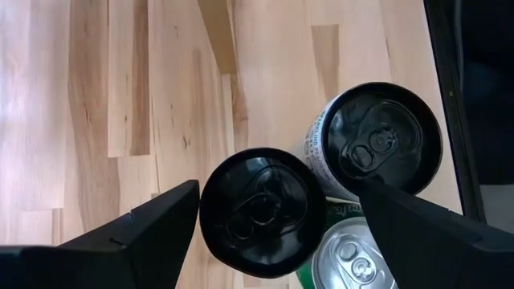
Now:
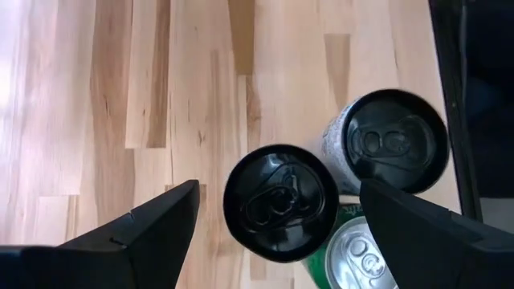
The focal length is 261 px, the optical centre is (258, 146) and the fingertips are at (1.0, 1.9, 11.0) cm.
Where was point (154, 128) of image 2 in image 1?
[137, 134]
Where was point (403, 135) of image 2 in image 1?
[389, 130]
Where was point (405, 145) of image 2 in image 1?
[392, 141]
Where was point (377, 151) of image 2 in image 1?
[363, 153]
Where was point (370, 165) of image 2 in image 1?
[355, 168]
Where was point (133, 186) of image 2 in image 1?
[118, 196]
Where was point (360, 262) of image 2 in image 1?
[349, 266]
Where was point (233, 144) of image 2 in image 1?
[219, 148]
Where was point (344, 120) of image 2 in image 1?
[324, 120]
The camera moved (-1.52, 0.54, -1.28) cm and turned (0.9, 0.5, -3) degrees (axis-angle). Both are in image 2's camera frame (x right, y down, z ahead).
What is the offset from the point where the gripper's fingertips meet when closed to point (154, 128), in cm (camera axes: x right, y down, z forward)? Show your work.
Match in image 1: (137, 134)
Lens distortion: small
With the camera's turn undone = (137, 134) rotated by (-0.9, -0.5, 3) degrees = (135, 132)
Disparity in x = 135 − 154 = -19 px
Pixels from centre = 135 − 258 = -123 px
Depth = (focal length × move right − pixels from centre × move ahead) ÷ disparity = (261 × (-1.52) − (-123) × (-1.28)) ÷ (-19) = (-396.72 − 157.44) ÷ (-19) = -554.16 ÷ (-19) = 29.2 cm
Right of the camera = (x − centre x) × depth ÷ focal length = (154 − 258) × 29.2 ÷ 261 = -11.6 cm
Down from the camera = (y − centre y) × depth ÷ focal length = (128 − 146) × 29.2 ÷ 261 = -2.0 cm
From the fingertips = (right, down, depth) − fingertips = (-11.6, -2.0, 29.2) − (1.0, 1.9, 11.0) = (-12.6, -3.9, 18.2) cm
Between the fingers? no
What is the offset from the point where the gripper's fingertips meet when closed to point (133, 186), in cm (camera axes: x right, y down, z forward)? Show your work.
Match in image 1: (118, 196)
Lens distortion: small
With the camera's turn undone = (118, 196) rotated by (-0.9, -0.5, 3) degrees = (112, 193)
Disparity in x = 112 − 133 = -21 px
Pixels from centre = 112 − 258 = -146 px
Depth = (focal length × move right − pixels from centre × move ahead) ÷ disparity = (261 × (-1.52) − (-146) × (-1.28)) ÷ (-21) = (-396.72 − 186.88) ÷ (-21) = -583.6 ÷ (-21) = 27.8 cm
Right of the camera = (x − centre x) × depth ÷ focal length = (133 − 258) × 27.8 ÷ 261 = -13.3 cm
Down from the camera = (y − centre y) × depth ÷ focal length = (186 − 146) × 27.8 ÷ 261 = 4.3 cm
From the fingertips = (right, down, depth) − fingertips = (-13.3, 4.3, 27.8) − (1.0, 1.9, 11.0) = (-14.3, 2.4, 16.8) cm
Between the fingers? no
